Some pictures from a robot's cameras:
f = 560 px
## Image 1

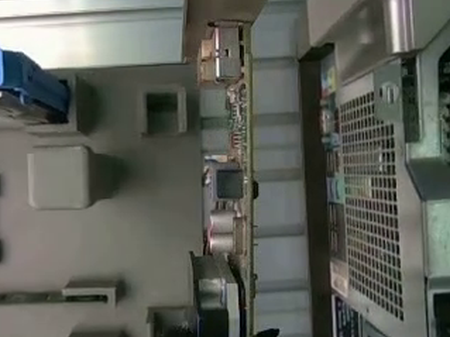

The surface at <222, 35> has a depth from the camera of 0.153m.
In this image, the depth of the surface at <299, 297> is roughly 0.398m.
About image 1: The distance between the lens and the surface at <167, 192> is 0.389m.
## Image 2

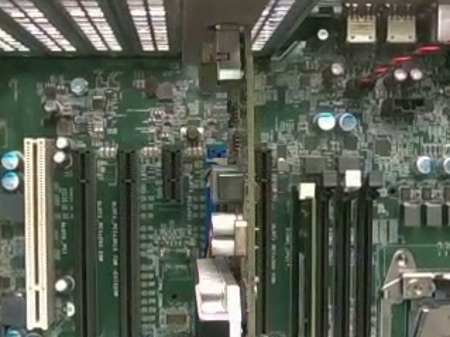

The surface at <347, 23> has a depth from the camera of 0.248m.
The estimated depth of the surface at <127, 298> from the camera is 0.253m.
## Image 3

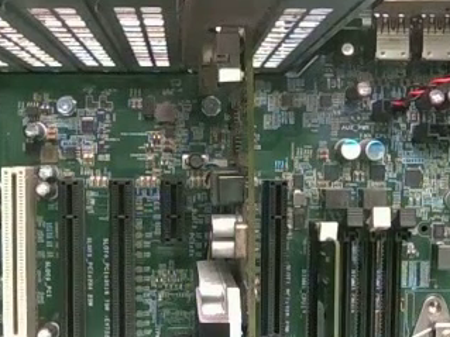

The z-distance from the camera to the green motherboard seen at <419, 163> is 0.232m.
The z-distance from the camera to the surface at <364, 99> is 0.230m.
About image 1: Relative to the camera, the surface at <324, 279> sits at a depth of 0.384m.
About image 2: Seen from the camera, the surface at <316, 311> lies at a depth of 0.261m.
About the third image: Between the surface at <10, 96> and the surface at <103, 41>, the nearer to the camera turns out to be the surface at <103, 41>.
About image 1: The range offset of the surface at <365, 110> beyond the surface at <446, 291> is 0.065m.
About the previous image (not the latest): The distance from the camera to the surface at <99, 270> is 0.255m.
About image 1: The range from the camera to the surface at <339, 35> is 0.323m.
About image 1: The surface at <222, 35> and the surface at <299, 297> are 0.281m apart.
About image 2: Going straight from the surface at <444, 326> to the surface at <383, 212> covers 0.062m.
